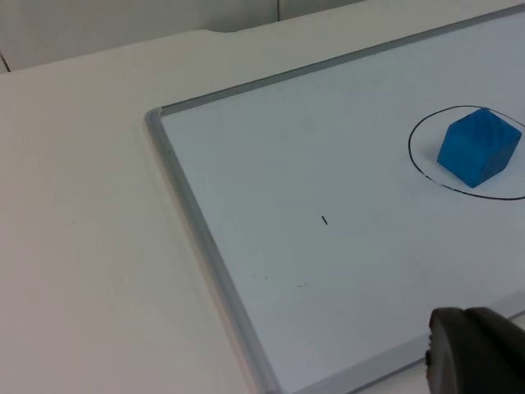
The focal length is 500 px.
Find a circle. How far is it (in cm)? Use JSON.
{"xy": [423, 151], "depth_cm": 54.3}
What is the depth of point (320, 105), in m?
0.602
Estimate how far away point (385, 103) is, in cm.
60.0
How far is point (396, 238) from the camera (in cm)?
46.9
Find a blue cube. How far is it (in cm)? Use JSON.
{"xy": [480, 143], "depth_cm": 47.6}
